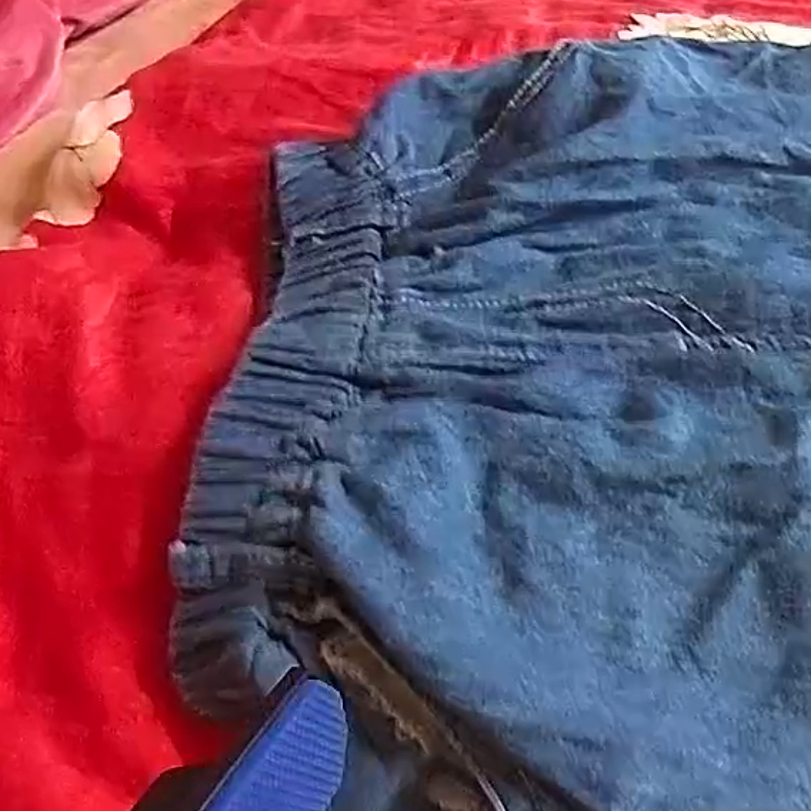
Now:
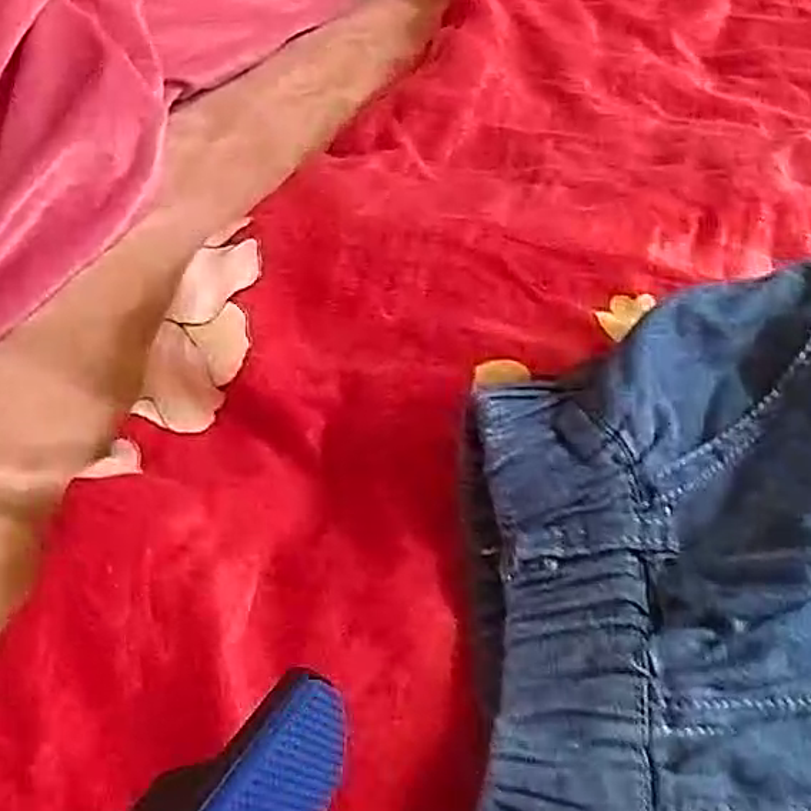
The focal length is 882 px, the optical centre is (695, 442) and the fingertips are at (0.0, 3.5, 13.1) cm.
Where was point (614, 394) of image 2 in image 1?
[368, 130]
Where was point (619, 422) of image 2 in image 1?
[370, 146]
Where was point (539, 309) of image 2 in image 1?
[334, 110]
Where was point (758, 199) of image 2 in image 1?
[504, 29]
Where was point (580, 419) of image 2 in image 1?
[344, 149]
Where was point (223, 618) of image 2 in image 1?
[87, 313]
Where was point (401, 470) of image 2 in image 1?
[225, 220]
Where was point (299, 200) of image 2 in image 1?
[164, 66]
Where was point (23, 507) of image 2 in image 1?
out of view
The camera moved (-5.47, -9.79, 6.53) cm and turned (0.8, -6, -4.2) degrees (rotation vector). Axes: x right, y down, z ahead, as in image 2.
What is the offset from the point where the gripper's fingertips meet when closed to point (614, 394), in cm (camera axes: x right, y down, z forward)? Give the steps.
In image 1: (368, 130)
Lens distortion: too large to triangulate
Estimated depth: about 22.2 cm
Right of the camera = (x - centre x) * depth / focal length = (614 - 695) * 22.2 / 882 = -2.0 cm
Down from the camera = (y - centre y) * depth / focal length = (394 - 442) * 22.2 / 882 = -1.2 cm
From the fingertips = (right, down, depth) - fingertips = (-2.0, -1.2, 22.2) - (0.0, 3.5, 13.1) = (-2.0, -4.7, 9.1) cm
Between the fingers? no
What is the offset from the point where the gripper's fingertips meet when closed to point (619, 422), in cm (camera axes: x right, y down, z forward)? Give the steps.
In image 1: (370, 146)
Lens distortion: too large to triangulate
Estimated depth: about 21.9 cm
Right of the camera = (x - centre x) * depth / focal length = (619 - 695) * 21.9 / 882 = -1.9 cm
Down from the camera = (y - centre y) * depth / focal length = (422 - 442) * 21.9 / 882 = -0.5 cm
From the fingertips = (right, down, depth) - fingertips = (-1.9, -0.5, 21.9) - (0.0, 3.5, 13.1) = (-1.9, -4.0, 8.8) cm
Between the fingers? no
